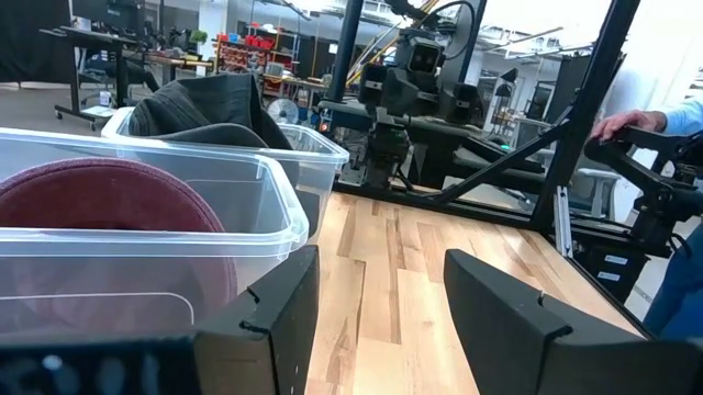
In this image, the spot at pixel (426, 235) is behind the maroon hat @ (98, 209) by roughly 418 millimeters.
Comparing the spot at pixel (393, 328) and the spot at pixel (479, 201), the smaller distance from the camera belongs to the spot at pixel (393, 328).
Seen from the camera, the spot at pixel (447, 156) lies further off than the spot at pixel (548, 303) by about 1077 millimeters.
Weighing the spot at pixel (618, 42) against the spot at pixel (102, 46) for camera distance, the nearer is the spot at pixel (618, 42).
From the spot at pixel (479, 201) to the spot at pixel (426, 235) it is 263 millimeters.
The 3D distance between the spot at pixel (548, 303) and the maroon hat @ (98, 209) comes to 258 millimeters.
